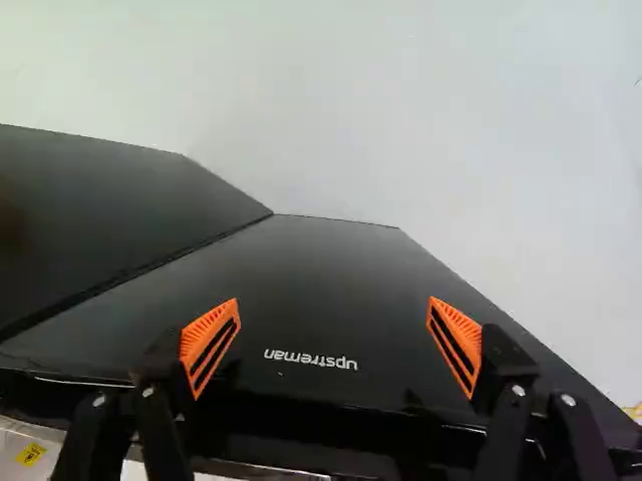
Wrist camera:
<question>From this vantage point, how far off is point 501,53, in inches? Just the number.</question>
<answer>28.6</answer>
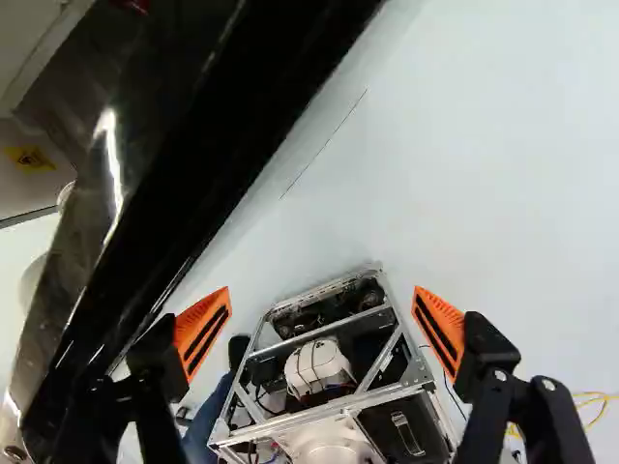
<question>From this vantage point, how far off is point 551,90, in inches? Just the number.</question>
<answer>27.3</answer>
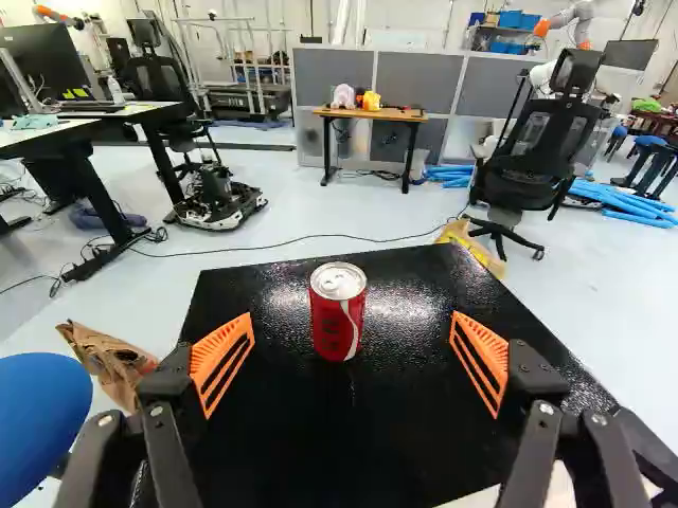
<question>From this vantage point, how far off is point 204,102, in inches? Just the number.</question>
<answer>169.4</answer>
